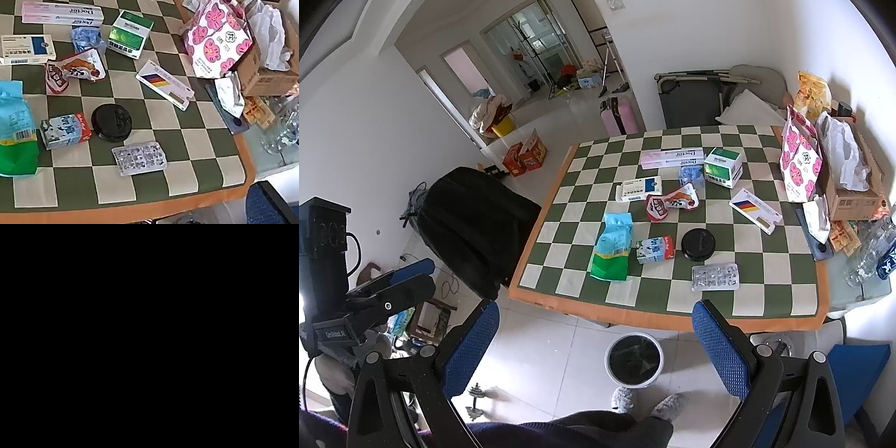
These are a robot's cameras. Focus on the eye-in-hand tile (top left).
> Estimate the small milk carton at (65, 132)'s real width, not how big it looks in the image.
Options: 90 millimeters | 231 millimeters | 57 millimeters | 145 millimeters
57 millimeters
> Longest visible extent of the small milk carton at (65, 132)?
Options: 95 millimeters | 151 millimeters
95 millimeters
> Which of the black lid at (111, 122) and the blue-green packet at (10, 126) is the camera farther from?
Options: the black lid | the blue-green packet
the black lid
